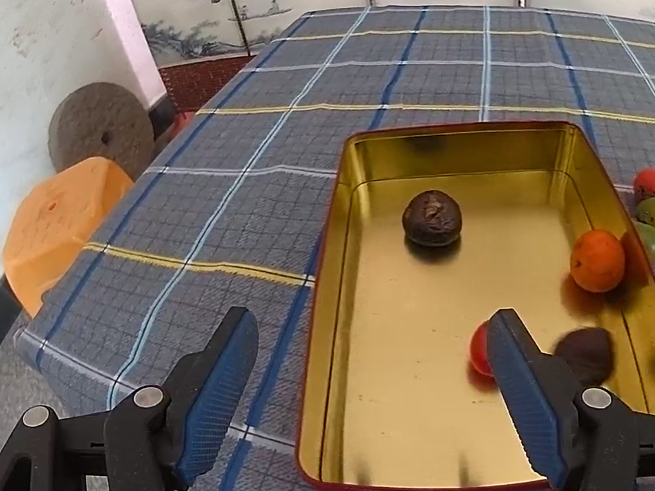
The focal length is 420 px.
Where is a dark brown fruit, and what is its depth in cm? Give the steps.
Location: (430, 218)
Edge pixels: (402, 218), (461, 218)
Apparent span = 461 − 402 = 59 px
Actual span ≈ 3.9 cm
Depth = focal length × actual span ÷ apparent span = 420 × 3.9 ÷ 59 = 27.8 cm
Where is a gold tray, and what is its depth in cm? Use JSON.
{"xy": [396, 409], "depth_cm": 20.0}
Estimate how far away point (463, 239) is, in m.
0.279
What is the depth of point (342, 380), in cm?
21.6
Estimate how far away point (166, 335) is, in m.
0.249
